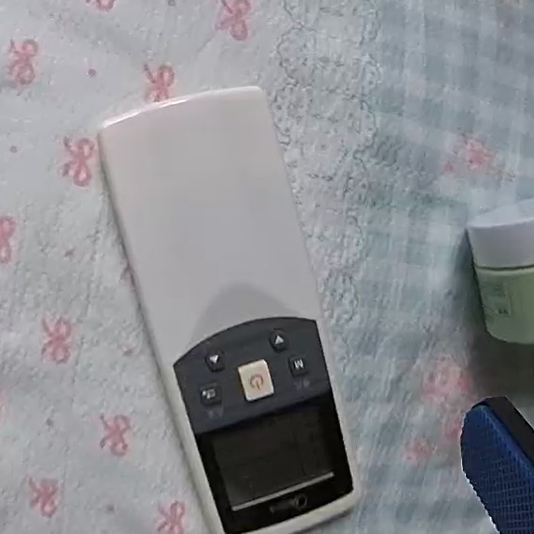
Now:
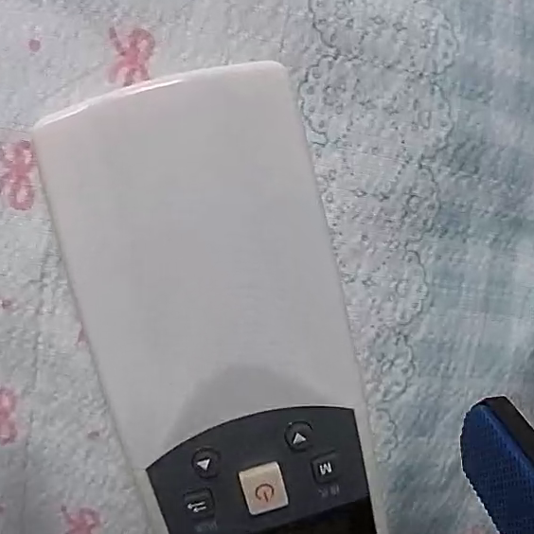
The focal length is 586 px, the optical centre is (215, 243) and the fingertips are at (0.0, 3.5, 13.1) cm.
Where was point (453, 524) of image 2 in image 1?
[399, 431]
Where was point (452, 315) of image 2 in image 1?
[382, 263]
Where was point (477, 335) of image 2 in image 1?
[402, 279]
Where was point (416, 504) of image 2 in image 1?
[368, 411]
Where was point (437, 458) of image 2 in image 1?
[381, 374]
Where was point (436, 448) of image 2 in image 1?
[379, 365]
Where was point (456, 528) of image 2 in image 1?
[402, 436]
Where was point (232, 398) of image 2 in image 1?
[233, 310]
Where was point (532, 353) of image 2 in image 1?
[446, 294]
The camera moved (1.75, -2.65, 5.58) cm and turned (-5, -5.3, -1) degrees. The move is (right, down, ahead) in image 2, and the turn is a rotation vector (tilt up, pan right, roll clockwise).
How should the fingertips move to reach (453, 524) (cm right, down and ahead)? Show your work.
Match in image 1: (399, 431)
Lens distortion: too large to triangulate
Depth by eye ≈ 14.3 cm
Right of the camera ≈ 6.8 cm
Down from the camera ≈ 8.0 cm
Offset = (right, down, depth) - fingertips = (6.8, 8.0, 14.3) - (0.0, 3.5, 13.1) = (6.8, 4.5, 1.2) cm
Between the fingers? no
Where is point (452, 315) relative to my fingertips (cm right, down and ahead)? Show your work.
Match in image 1: (382, 263)
Lens distortion: noticeable, but triangulation still works here
Corrected for the turn = (382, 263) rotated by (5, 5.3, 1) degrees = (443, 215)
Shift in y = 215 - 315 = -100 px
Pixels from centre = 215 - 243 = -28 px
Depth = (focal length · move down - pixels from centre · move ahead) / shift = (586 · (-2.65) - (-28) · 5.58) / (-100) = (-1552.9 - (-156.24)) / (-100) = -1396.66 / (-100) = 14.0 cm
Right of the camera ≈ 6.0 cm
Down from the camera ≈ 1.8 cm
Offset = (right, down, depth) - fingertips = (6.0, 1.8, 14.0) - (0.0, 3.5, 13.1) = (6.0, -1.7, 0.9) cm
Between the fingers? no
